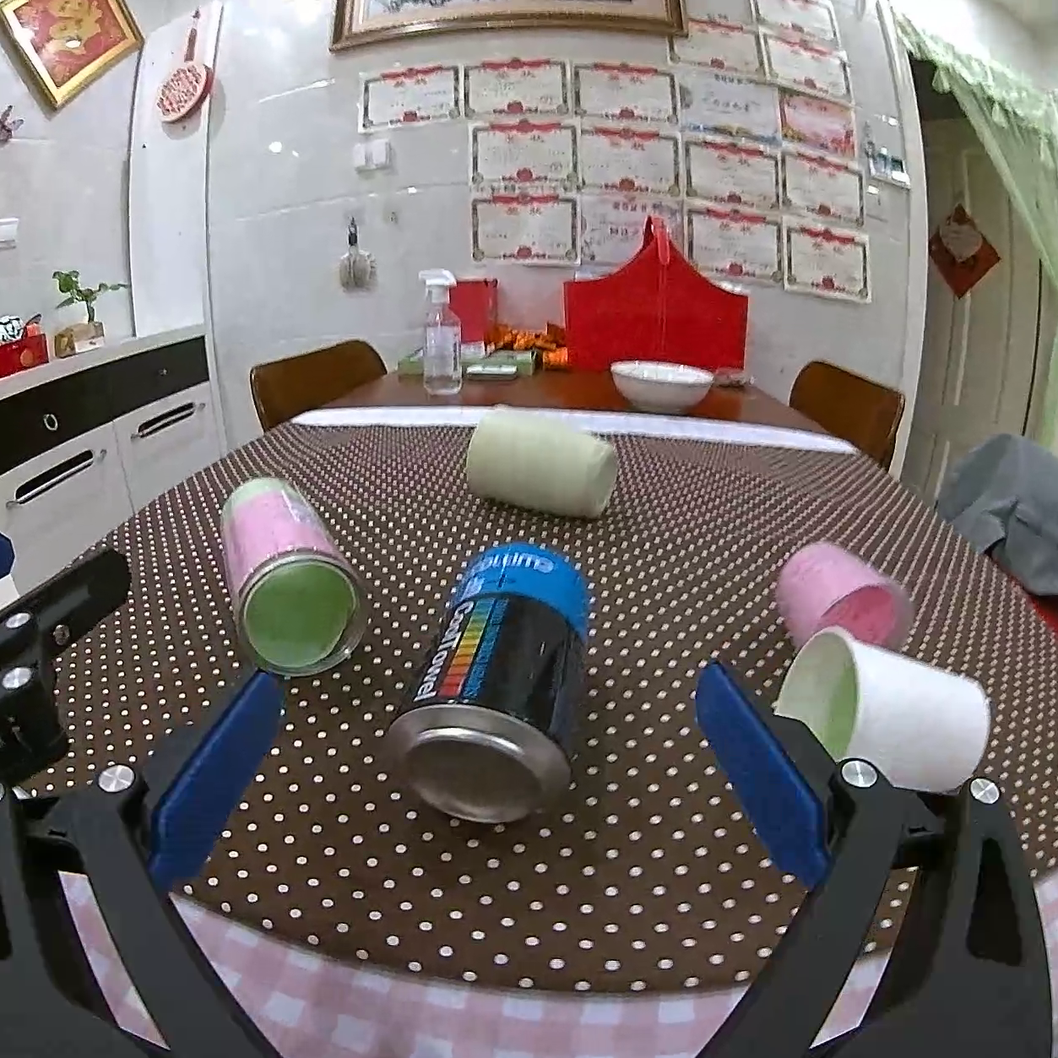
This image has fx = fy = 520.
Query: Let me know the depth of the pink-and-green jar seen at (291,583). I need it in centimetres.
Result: 23.2 centimetres
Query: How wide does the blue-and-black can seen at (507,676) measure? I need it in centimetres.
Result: 5.4 centimetres
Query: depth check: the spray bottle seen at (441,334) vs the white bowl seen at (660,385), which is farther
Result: the spray bottle
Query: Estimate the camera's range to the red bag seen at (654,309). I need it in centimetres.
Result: 100.4 centimetres
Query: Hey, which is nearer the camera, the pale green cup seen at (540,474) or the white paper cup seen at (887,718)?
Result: the white paper cup
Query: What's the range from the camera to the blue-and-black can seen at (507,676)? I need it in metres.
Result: 0.161 metres
